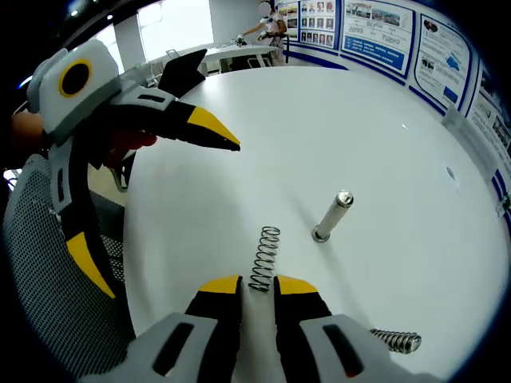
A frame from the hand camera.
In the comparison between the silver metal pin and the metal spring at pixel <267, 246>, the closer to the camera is the silver metal pin.
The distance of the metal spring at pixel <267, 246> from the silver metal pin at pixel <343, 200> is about 74 millimetres.
